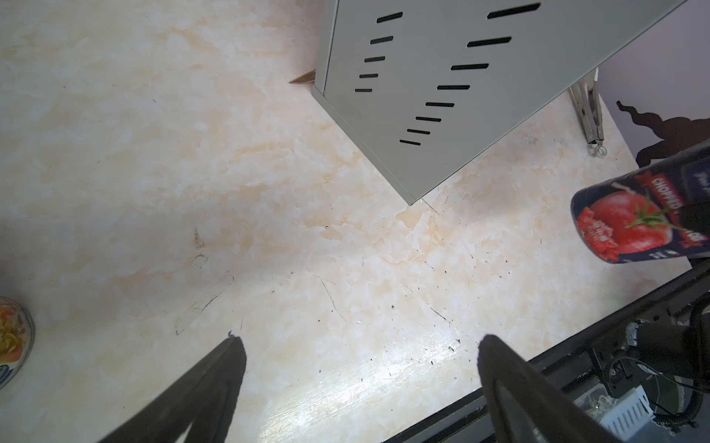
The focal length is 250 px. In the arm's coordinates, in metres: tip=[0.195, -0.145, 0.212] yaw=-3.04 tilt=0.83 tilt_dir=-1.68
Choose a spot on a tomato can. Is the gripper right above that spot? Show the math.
Tomato can: at (652, 214)
Where the gripper would land: (315, 320)
Error right in the image: about 0.256 m
Error up in the image: about 0.079 m
Image right, in the arm's axes = (cos(yaw), sin(yaw)) = (cos(-3.04), sin(-3.04)) = (-0.995, -0.101)
Image up, in the arm's axes = (-sin(yaw), cos(yaw)) = (0.101, -0.995)
Move = error right * image right + error up * image up = 0.256 * (-0.995, -0.101) + 0.079 * (0.101, -0.995) = (-0.247, -0.104) m
Target = tip + move = (0.195, -0.145) + (-0.247, -0.104) = (-0.052, -0.249) m
Distance to move = sqrt((-0.247)^2 + (-0.104)^2) = 0.268 m
Lined up (within 0.02 m)? 0.268 >= 0.02, so no
